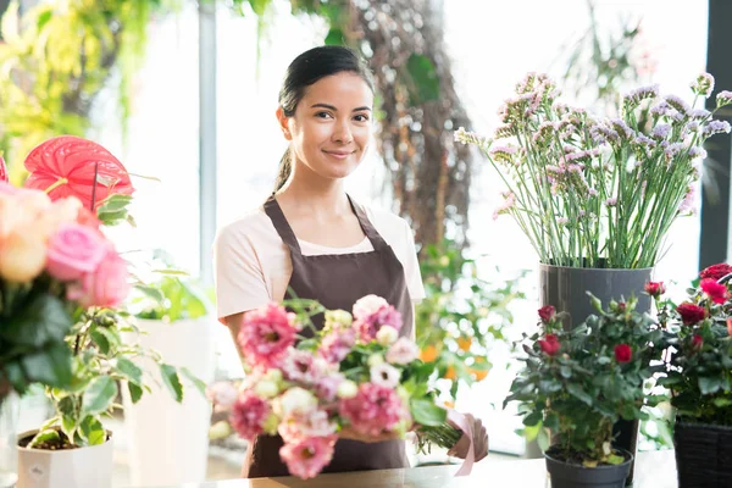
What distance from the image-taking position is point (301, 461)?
906 millimetres

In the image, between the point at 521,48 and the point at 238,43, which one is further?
the point at 238,43

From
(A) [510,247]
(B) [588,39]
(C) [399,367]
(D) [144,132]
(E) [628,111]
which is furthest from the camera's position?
(D) [144,132]

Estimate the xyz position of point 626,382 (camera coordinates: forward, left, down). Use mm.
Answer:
(1059, -338, 180)

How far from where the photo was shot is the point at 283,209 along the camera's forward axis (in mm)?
1747

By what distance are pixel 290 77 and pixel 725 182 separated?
1.58m

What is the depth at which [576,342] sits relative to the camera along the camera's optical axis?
1.10 m

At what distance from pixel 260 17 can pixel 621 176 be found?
1964mm

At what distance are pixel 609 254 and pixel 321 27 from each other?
6.20ft

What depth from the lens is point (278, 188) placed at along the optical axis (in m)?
1.85

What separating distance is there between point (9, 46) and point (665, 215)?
2577 mm

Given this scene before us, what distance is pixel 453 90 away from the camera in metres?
3.03

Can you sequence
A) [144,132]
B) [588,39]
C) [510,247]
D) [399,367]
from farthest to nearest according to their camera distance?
[144,132] > [510,247] > [588,39] > [399,367]

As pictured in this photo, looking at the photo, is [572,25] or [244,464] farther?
[572,25]

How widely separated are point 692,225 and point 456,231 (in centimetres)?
86

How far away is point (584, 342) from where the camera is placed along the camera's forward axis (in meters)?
1.12

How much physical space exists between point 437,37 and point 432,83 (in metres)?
0.19

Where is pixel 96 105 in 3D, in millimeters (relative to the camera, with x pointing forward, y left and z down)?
(3805, 1256, -646)

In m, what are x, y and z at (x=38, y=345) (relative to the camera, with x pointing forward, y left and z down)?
(0.79, 0.32, 0.10)

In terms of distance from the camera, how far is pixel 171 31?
3.86m

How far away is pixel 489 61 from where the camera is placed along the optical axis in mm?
3143

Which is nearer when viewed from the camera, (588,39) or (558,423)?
(558,423)

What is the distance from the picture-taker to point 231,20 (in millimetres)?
3775
